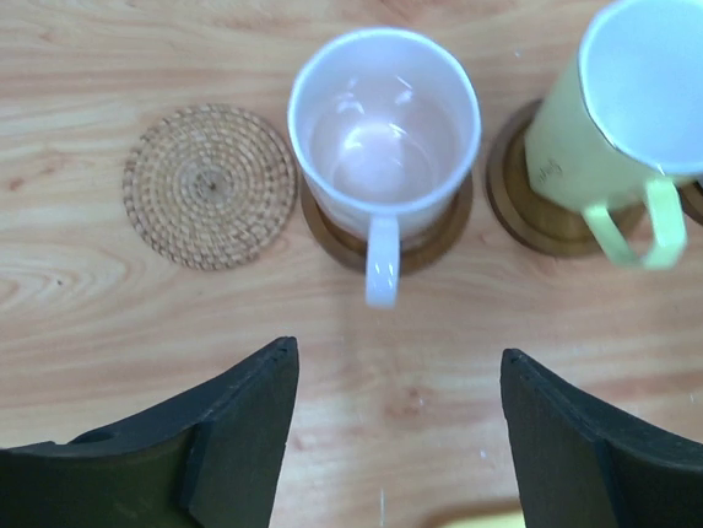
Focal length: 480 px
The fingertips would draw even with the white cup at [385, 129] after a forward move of 0.19 meters.
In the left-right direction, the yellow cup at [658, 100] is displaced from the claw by 0.11 meters to the right.
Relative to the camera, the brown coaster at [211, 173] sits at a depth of 0.30 meters.
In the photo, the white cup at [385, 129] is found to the left of the gripper.
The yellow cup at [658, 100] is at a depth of 0.21 meters.
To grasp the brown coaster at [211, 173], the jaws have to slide left.
